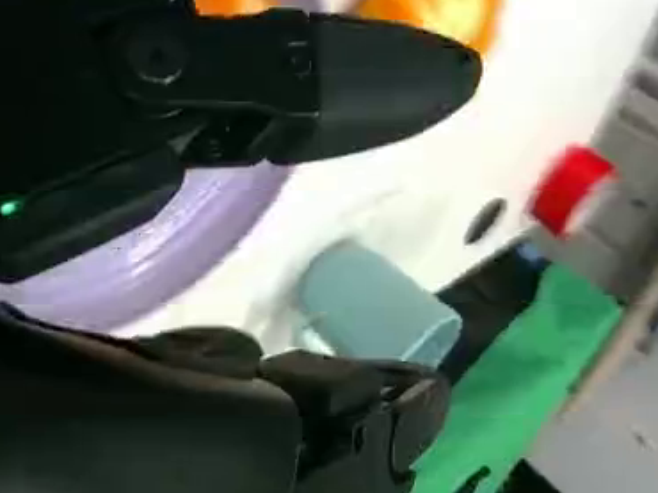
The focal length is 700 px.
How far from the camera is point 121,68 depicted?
0.250ft

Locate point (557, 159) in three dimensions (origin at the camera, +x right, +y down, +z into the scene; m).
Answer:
(0.223, -0.085, 0.690)

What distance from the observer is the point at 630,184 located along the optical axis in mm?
1734

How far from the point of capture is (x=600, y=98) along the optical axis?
66.5 cm

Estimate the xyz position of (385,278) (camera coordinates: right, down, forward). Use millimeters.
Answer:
(37, 21, 466)

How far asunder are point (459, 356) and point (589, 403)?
1.533 meters

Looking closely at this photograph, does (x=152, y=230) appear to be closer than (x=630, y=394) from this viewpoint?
Yes

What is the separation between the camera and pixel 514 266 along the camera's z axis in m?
1.025

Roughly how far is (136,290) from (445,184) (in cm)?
29.5

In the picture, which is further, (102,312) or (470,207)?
(470,207)

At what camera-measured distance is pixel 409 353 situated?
1.439ft

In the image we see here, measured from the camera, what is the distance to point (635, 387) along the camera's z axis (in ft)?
7.545

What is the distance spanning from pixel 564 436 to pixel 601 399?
0.710 feet

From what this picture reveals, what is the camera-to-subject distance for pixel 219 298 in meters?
0.418

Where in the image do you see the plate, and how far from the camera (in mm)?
(187,239), 335 mm

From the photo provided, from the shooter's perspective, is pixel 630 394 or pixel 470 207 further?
pixel 630 394

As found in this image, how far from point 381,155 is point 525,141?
210 mm

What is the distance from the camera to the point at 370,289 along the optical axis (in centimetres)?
46.0
